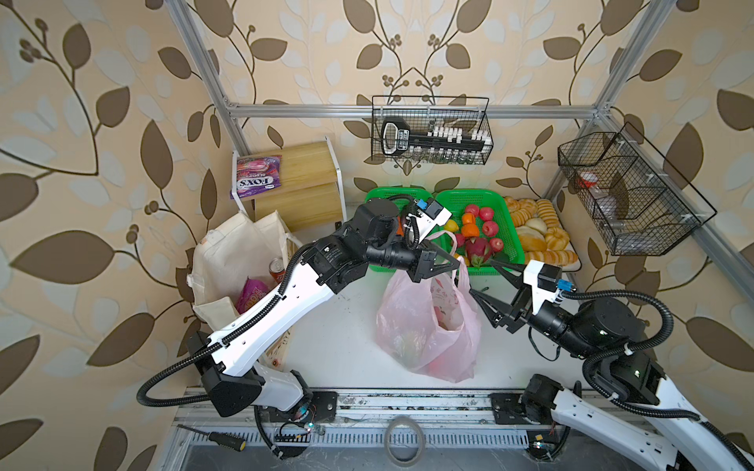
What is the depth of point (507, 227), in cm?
103.9
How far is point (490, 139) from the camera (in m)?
0.844
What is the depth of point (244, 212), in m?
0.811
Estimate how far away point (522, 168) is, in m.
1.124
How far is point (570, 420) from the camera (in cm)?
60.0
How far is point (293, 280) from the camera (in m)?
0.440
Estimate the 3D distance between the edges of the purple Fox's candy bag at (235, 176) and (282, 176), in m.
0.126
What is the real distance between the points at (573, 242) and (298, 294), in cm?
104.7
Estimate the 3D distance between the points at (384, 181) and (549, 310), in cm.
81.9
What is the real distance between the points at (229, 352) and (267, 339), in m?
0.050
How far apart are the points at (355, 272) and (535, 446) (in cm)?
67.8
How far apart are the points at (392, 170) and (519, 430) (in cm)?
89.9
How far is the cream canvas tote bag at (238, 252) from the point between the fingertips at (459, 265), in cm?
61.6
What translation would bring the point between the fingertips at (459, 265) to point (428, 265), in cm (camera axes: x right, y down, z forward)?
-6.9, -0.8, -6.4
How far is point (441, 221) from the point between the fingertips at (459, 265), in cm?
10.4
